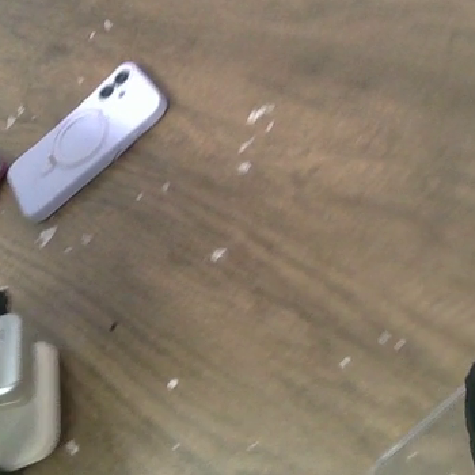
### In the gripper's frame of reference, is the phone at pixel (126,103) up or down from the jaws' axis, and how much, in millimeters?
Go 48 mm down.

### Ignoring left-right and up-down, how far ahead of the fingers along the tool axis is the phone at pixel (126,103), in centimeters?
It's 36.5 cm.

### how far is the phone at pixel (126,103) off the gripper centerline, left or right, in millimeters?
Something like 77 mm left.

